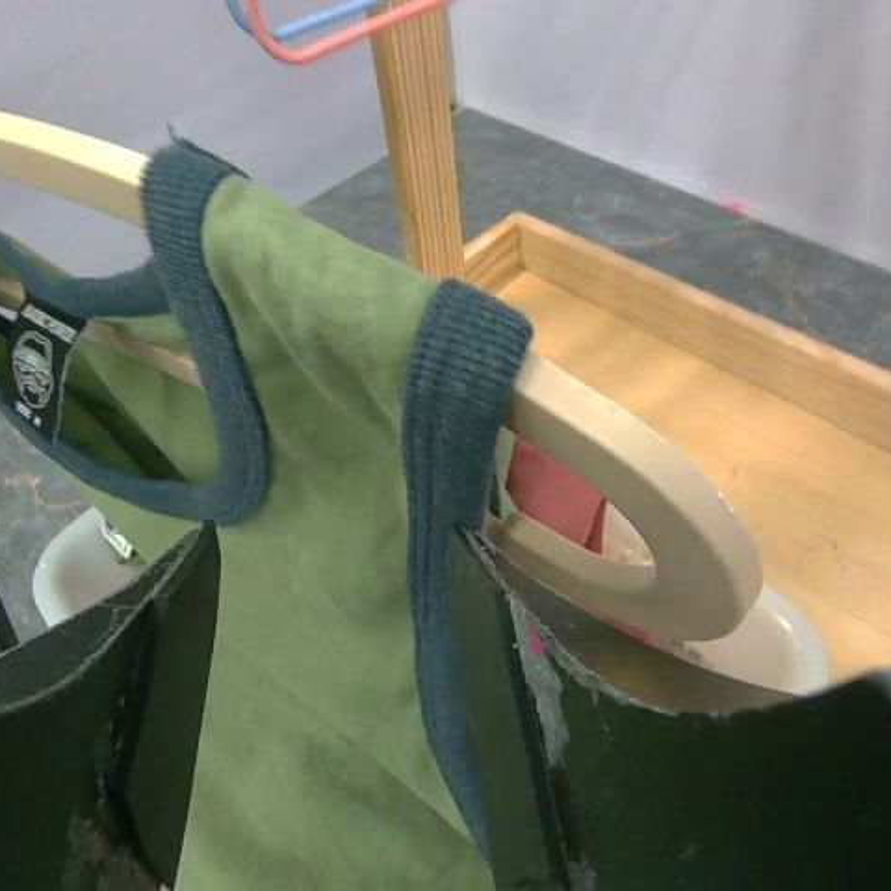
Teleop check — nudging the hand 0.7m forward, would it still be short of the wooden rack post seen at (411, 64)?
No
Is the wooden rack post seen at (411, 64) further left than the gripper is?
No
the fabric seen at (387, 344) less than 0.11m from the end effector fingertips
Yes
